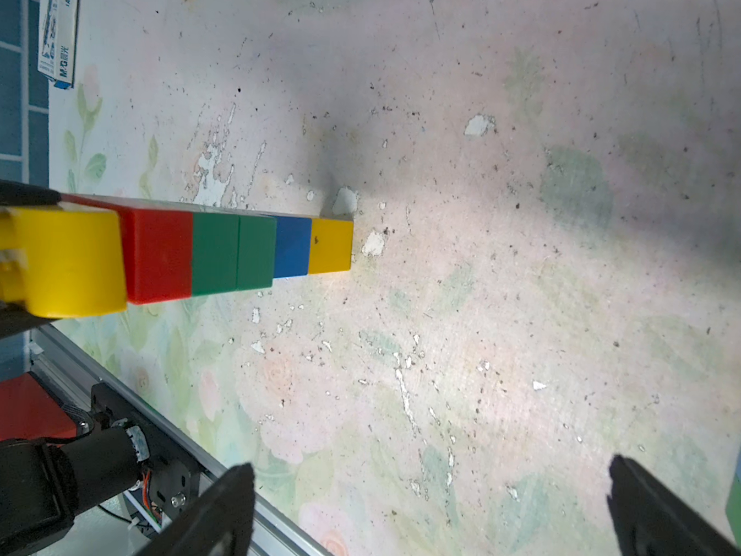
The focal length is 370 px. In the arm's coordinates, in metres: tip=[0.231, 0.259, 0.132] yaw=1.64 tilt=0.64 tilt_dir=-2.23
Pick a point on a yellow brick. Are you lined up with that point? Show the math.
Yellow brick: at (331, 233)
Spot straight below the gripper: (533, 354)
Offset right in the image ≈ -0.120 m
Offset up in the image ≈ 0.060 m
Image right, in the arm's axes = (cos(yaw), sin(yaw)) = (cos(1.64), sin(1.64)) = (-0.069, 0.998)
Image up, in the arm's axes = (-sin(yaw), cos(yaw)) = (-0.998, -0.069)
Move = offset right × image right + offset up × image up = -0.120 × (-0.069, 0.998) + 0.060 × (-0.998, -0.069) = (-0.052, -0.124) m
Target = tip + move = (0.231, 0.259) + (-0.052, -0.124) = (0.179, 0.135) m
Distance to move = √((-0.052)² + (-0.124)²) = 0.134 m
Lined up (within 0.02 m)? 0.134 ≥ 0.02, so no
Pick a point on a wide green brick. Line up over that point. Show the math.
Wide green brick: at (254, 227)
Spot straight below the gripper: (533, 354)
Offset right in the image ≈ -0.106 m
Offset up in the image ≈ 0.061 m
Image right, in the arm's axes = (cos(yaw), sin(yaw)) = (cos(1.64), sin(1.64)) = (-0.069, 0.998)
Image up, in the arm's axes = (-sin(yaw), cos(yaw)) = (-0.998, -0.069)
Move = offset right × image right + offset up × image up = -0.106 × (-0.069, 0.998) + 0.061 × (-0.998, -0.069) = (-0.054, -0.110) m
Target = tip + move = (0.231, 0.259) + (-0.054, -0.110) = (0.177, 0.149) m
Distance to move = √((-0.054)² + (-0.110)²) = 0.123 m
Lined up to begin with (within 0.02 m)? 0.123 ≥ 0.02, so no
